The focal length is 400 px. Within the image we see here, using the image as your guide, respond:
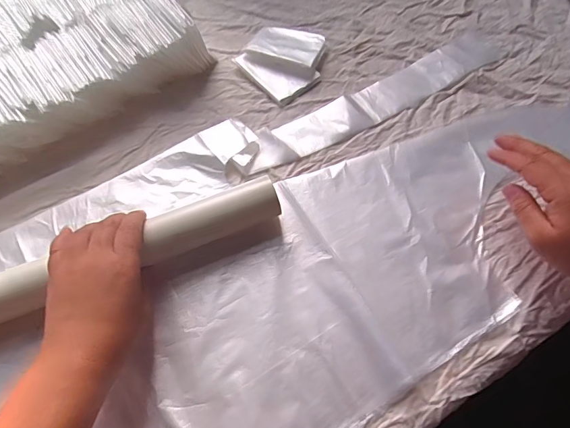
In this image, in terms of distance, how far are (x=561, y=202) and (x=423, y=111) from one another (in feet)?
0.621

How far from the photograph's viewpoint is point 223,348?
0.332 metres

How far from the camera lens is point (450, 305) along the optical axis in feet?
1.140

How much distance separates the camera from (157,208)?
0.391 m

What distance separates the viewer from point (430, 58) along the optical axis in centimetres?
47.3

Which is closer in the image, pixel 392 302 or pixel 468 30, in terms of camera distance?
pixel 392 302

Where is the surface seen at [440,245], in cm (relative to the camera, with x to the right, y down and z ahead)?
(14.6, 2.9, 37.2)

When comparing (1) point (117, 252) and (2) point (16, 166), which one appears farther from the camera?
(2) point (16, 166)

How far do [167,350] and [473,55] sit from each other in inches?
18.13

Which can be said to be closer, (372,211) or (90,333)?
(90,333)

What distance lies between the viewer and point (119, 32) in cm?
42.7

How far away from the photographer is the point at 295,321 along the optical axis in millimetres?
343

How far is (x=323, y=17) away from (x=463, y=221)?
0.317 m

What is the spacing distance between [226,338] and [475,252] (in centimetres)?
23.8

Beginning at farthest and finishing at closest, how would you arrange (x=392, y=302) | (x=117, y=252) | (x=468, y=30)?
(x=468, y=30), (x=392, y=302), (x=117, y=252)

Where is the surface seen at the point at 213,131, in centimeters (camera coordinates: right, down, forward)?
(-7.5, -8.6, 42.0)

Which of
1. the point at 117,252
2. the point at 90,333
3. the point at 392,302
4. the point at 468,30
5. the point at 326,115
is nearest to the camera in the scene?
the point at 90,333

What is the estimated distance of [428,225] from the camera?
14.98 inches

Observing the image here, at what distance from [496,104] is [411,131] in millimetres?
107

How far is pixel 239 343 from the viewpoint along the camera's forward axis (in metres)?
0.334

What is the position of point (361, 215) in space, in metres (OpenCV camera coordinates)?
(0.074, 0.001, 0.387)

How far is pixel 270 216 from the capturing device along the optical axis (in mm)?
364

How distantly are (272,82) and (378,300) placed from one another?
271 millimetres
